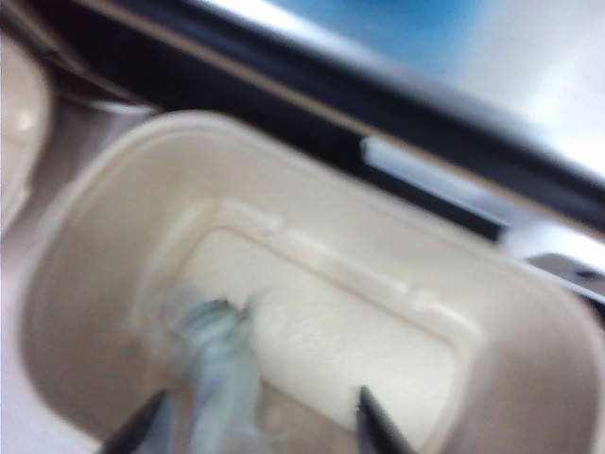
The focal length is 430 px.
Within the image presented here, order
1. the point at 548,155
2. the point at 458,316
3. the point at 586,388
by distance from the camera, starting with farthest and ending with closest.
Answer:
the point at 458,316, the point at 586,388, the point at 548,155

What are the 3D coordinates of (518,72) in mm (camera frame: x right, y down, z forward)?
(41, -30, 85)

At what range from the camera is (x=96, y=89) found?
0.18m

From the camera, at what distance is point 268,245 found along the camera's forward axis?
0.19 m

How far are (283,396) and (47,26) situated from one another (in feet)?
0.54

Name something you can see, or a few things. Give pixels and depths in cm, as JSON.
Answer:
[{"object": "blue doll", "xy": [219, 379], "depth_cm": 18.1}]

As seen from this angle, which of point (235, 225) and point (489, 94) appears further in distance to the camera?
point (235, 225)

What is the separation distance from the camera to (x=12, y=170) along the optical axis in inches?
8.15

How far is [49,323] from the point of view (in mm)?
152

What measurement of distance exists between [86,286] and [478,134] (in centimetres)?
14.6

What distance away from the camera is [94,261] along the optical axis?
163mm

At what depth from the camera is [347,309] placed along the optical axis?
0.600 feet

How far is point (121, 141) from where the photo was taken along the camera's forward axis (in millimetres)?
153

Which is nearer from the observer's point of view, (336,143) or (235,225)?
(336,143)

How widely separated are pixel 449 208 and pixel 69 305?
141mm

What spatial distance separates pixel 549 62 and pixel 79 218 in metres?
0.15

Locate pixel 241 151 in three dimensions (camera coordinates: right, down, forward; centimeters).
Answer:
(-2.4, -2.6, 15.4)

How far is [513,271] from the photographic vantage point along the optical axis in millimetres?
138
